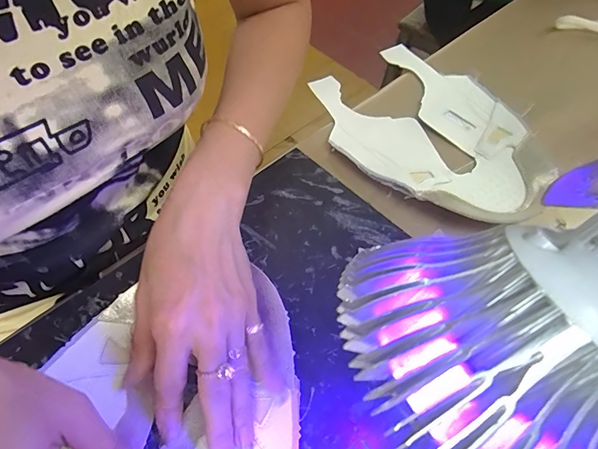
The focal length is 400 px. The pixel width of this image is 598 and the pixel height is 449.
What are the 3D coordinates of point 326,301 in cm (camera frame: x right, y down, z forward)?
(1.9, 5.5, 28.7)

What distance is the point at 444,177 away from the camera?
0.37 metres

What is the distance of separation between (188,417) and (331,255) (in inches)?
5.82

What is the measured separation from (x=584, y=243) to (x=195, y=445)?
0.765ft

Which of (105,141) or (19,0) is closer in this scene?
(19,0)

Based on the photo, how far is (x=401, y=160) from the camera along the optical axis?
0.38 metres

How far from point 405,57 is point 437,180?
17.7 centimetres

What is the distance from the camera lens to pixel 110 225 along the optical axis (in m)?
0.29

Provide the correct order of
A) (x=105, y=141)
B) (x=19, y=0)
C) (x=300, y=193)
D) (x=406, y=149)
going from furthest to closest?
1. (x=406, y=149)
2. (x=300, y=193)
3. (x=105, y=141)
4. (x=19, y=0)

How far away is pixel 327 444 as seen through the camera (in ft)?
0.79

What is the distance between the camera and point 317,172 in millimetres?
357

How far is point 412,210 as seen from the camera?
0.35 meters

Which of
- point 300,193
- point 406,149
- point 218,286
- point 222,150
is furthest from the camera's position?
point 406,149

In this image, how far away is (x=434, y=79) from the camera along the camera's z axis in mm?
444

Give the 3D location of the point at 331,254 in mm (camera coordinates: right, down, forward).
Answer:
(25, 24, 309)

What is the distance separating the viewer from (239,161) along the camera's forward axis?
0.918ft

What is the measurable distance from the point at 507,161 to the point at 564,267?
326 mm

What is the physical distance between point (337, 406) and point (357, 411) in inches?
0.48

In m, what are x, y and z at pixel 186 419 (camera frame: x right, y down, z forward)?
(-0.070, 0.121, 0.246)

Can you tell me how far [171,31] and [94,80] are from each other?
0.156ft

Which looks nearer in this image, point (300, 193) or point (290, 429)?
point (290, 429)

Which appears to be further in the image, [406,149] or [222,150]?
[406,149]

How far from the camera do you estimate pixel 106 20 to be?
0.18 m
